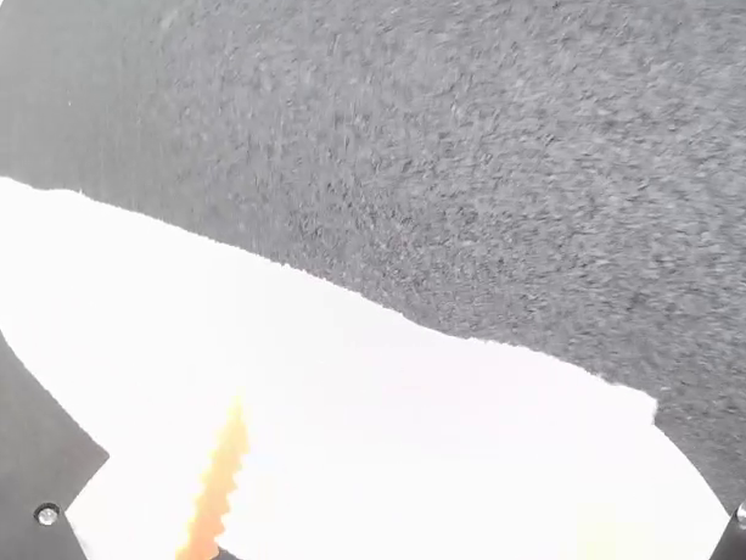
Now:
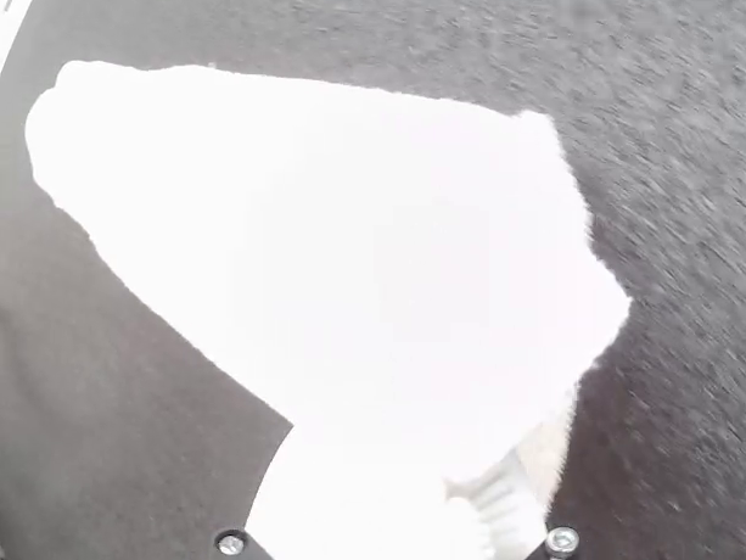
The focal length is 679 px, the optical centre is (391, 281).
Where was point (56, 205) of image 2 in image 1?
out of view
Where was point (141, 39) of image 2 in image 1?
[34, 164]
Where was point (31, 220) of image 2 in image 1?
out of view
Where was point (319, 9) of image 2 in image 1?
[156, 135]
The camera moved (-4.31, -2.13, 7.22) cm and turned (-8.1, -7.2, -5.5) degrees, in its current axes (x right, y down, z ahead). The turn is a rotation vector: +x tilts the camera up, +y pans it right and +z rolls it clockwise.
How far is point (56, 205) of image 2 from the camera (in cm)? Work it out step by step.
In image 1: out of view, so can't triangulate
Estimated depth ≈ 37.6 cm
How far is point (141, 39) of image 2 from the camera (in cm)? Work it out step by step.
In image 1: (34, 164)
Lens distortion: too large to triangulate
Estimated depth ≈ 34.4 cm
